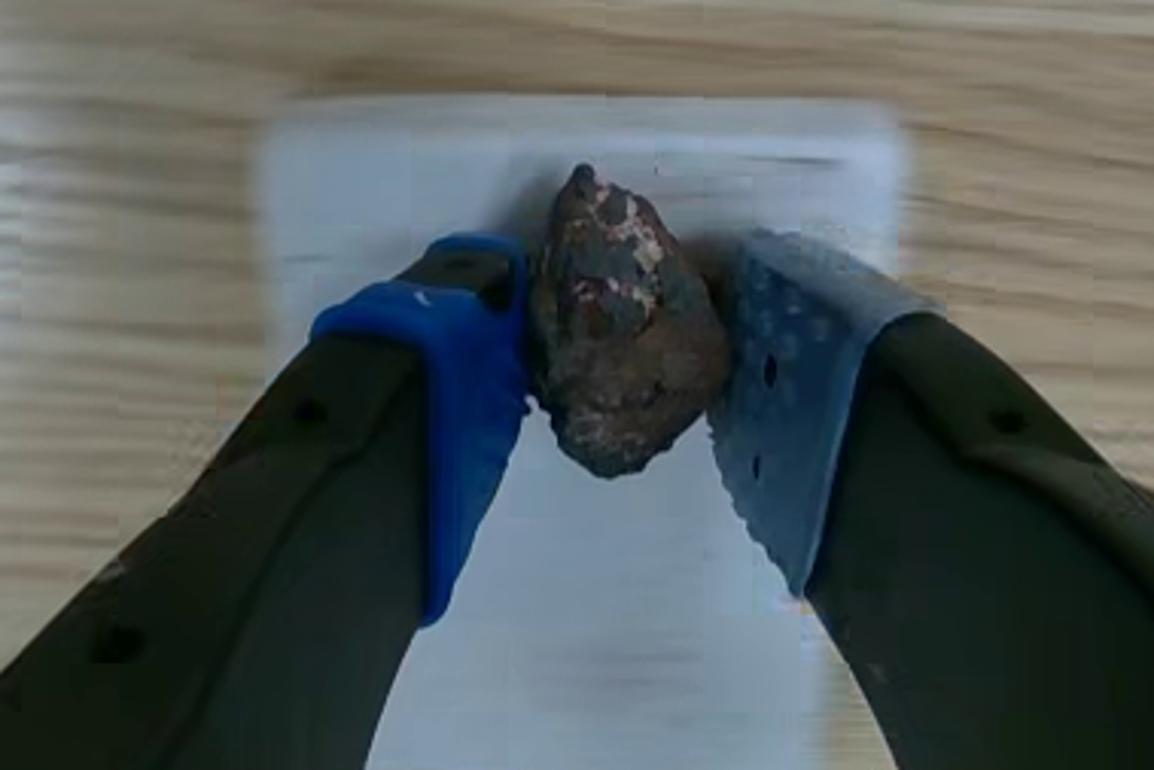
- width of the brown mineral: 0.020m
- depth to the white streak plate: 0.112m
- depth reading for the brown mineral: 0.124m
